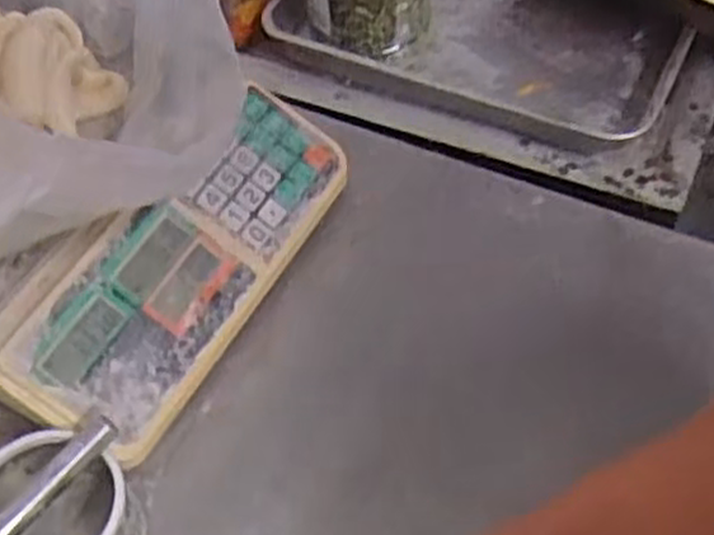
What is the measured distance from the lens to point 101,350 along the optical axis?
0.684 metres

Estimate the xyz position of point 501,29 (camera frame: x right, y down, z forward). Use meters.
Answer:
(0.162, -0.268, 1.044)

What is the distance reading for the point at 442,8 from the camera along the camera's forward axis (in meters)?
1.061

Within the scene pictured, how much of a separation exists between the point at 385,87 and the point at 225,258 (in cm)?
30.0

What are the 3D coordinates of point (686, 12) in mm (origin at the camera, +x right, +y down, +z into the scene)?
(353, -274, 997)

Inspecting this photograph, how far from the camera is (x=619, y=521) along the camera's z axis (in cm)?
47.9

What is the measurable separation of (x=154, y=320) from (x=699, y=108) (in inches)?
23.44

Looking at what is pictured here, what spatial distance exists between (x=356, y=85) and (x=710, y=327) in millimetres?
421

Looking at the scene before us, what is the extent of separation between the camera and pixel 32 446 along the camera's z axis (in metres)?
0.640

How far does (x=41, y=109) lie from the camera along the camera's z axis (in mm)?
654

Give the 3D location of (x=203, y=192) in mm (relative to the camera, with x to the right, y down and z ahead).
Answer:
(-125, -61, 754)

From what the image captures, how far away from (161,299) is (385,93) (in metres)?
0.355

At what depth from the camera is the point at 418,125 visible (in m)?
0.937

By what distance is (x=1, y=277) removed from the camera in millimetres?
662

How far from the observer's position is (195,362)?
694 millimetres

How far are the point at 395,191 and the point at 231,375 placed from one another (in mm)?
224

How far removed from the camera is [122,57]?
76.4 cm
